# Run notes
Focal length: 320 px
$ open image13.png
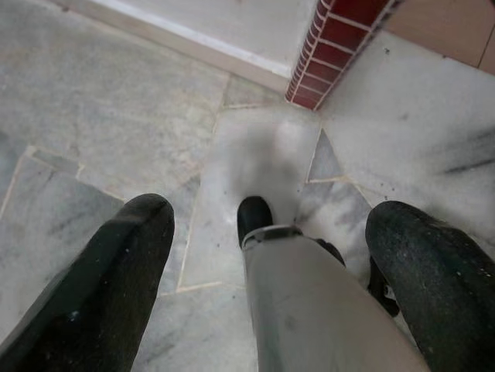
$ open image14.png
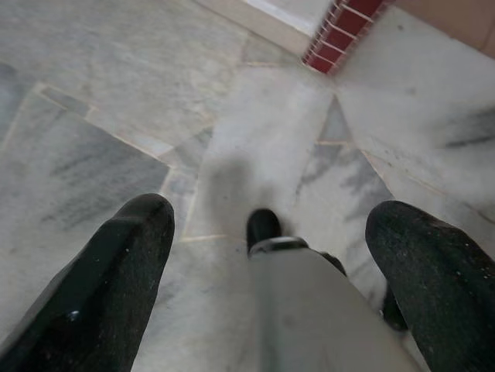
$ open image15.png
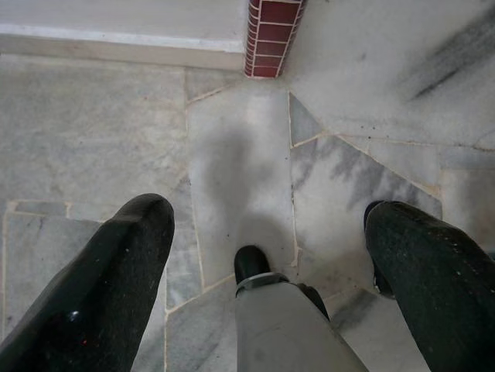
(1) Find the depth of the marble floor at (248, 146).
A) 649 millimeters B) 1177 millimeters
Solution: A) 649 millimeters
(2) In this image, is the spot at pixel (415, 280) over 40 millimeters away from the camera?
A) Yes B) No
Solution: A) Yes
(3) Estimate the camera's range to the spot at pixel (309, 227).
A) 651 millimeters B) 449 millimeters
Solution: A) 651 millimeters
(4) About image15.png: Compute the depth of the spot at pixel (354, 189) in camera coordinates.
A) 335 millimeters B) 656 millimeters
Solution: B) 656 millimeters
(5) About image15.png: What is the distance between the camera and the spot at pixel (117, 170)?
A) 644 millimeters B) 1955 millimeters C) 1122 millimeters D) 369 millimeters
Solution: A) 644 millimeters
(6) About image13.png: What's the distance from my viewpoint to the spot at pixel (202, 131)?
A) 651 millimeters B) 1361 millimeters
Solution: A) 651 millimeters
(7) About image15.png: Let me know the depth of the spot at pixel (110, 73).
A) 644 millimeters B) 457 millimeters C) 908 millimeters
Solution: A) 644 millimeters
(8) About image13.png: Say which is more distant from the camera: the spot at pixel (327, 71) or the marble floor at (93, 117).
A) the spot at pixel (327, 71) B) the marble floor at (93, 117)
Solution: B) the marble floor at (93, 117)
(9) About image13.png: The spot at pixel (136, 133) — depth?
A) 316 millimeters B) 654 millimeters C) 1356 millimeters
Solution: B) 654 millimeters
